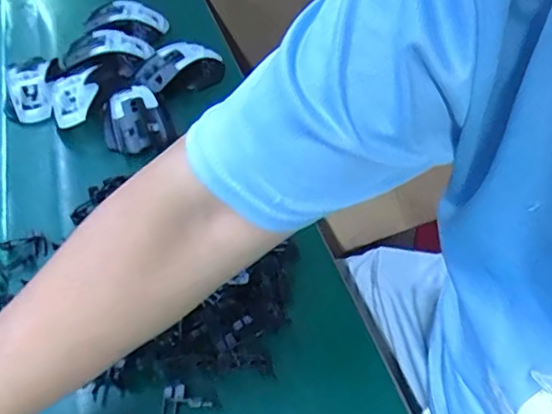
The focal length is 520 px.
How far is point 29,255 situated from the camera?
477mm

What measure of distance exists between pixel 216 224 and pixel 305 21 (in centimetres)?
12.0

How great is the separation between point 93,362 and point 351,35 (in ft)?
0.77

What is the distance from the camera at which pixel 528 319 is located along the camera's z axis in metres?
0.35

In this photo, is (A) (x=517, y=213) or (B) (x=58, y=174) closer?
(A) (x=517, y=213)

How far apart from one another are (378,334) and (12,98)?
0.50 m

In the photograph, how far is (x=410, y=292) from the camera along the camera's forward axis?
53.7cm

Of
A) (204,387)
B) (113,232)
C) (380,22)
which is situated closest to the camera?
(380,22)

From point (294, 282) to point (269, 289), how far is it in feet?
0.09

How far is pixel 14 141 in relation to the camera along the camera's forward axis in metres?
0.59

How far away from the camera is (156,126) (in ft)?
1.88

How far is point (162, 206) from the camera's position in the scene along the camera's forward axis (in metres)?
0.29

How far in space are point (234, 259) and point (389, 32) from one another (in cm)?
15.2

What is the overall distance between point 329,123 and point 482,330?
0.23m

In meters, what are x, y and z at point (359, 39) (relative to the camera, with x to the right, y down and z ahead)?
(0.038, -0.076, 0.243)

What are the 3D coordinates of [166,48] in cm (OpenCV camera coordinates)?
(-13.7, -19.9, 64.4)

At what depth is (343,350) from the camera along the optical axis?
442 mm

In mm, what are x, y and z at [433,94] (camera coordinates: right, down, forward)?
(72, -52, 249)

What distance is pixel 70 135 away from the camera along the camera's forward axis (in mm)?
581

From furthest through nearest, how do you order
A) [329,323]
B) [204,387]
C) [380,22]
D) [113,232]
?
[329,323], [204,387], [113,232], [380,22]

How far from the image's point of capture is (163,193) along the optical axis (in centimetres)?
28.7

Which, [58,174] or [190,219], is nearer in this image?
[190,219]

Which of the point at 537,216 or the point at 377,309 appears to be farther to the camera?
the point at 377,309
